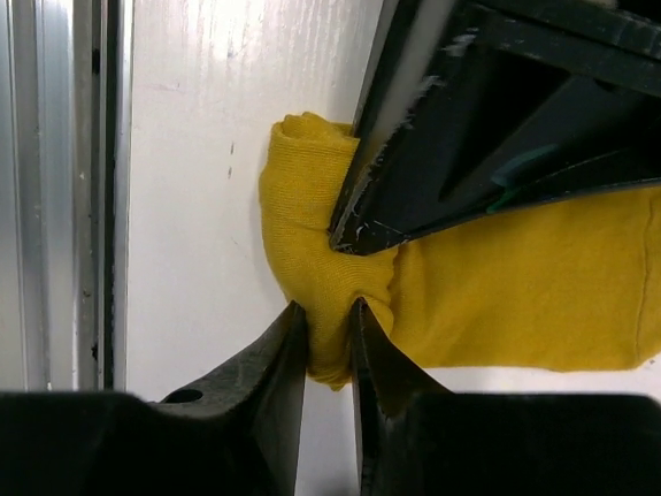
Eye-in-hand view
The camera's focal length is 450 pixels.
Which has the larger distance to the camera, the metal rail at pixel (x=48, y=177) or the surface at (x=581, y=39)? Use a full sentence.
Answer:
Looking at the metal rail at pixel (x=48, y=177) and the surface at (x=581, y=39), the one further back is the metal rail at pixel (x=48, y=177).
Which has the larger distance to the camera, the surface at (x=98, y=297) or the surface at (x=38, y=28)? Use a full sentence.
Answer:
Looking at the surface at (x=98, y=297) and the surface at (x=38, y=28), the one further back is the surface at (x=98, y=297).
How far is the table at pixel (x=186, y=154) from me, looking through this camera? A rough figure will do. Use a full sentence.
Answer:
The range from the camera to the table at pixel (x=186, y=154) is 152 millimeters.
